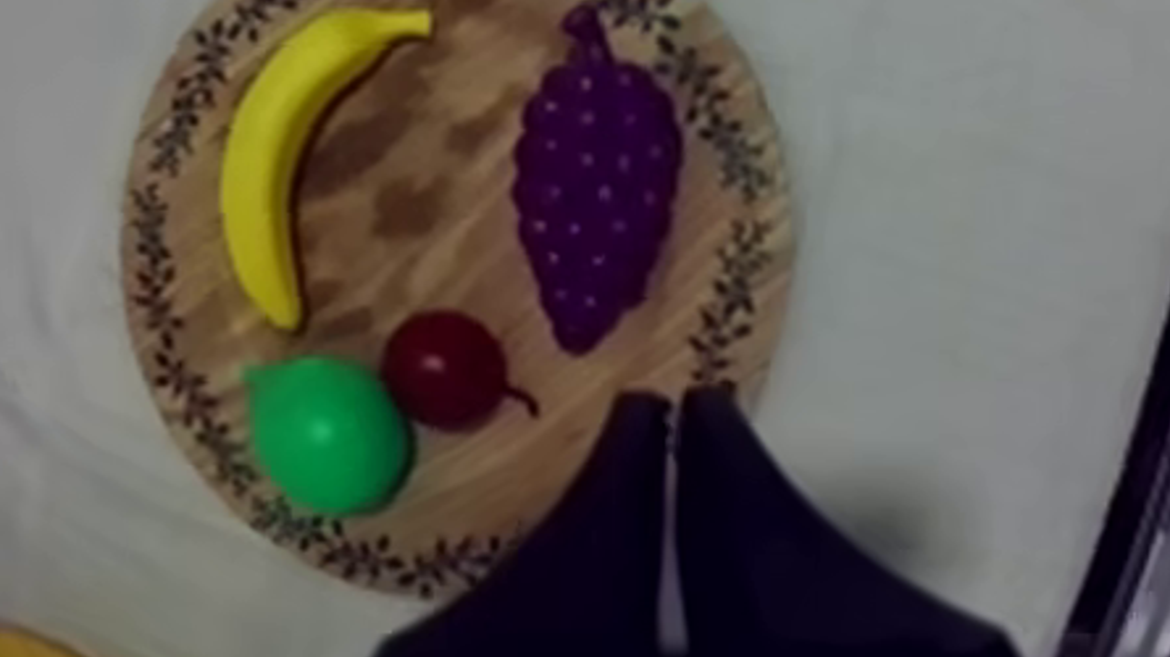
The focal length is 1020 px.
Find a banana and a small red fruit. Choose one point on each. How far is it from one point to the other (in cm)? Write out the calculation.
Banana: at (335, 48), depth ~ 44.2 cm
Small red fruit: at (445, 369), depth ~ 40.6 cm
Difference in the image plane ~ 15.0 cm
Depth difference = 44.2 - 40.6 = 3.6 cm
Total distance = sqrt(difference in the image plane**2 + depth difference**2) = sqrt(15.0**2 + 3.6**2) = 15.4 cm
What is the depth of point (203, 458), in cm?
45.4
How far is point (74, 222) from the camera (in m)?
0.49
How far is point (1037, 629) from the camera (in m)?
0.41
